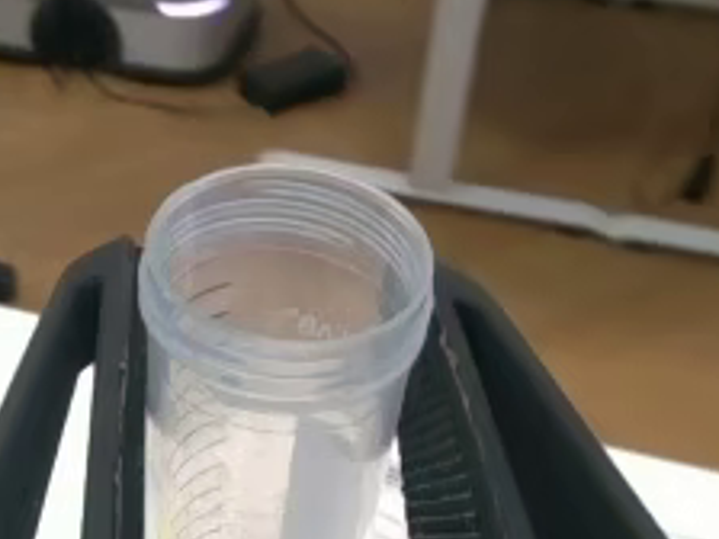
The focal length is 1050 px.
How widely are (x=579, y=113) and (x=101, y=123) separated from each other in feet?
3.023

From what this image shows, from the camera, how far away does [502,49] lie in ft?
7.571

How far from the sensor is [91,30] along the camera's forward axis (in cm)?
200.2

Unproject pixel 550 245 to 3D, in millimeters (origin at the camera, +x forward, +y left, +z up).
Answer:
(1775, -300, 37)

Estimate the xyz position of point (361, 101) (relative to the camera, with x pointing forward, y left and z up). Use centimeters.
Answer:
(209.7, 0.6, 32.8)

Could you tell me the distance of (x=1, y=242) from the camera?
5.417ft

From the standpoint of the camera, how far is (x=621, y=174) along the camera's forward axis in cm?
197.3

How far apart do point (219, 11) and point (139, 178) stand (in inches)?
15.72

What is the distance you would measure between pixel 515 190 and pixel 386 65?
512 millimetres

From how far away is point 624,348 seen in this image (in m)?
1.590

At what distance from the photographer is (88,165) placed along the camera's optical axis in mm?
1840

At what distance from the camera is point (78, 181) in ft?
5.912

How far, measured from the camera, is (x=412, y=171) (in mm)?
1794

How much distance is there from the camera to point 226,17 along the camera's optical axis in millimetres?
2063

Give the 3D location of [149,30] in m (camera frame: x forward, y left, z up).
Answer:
(2.003, 0.410, 0.461)
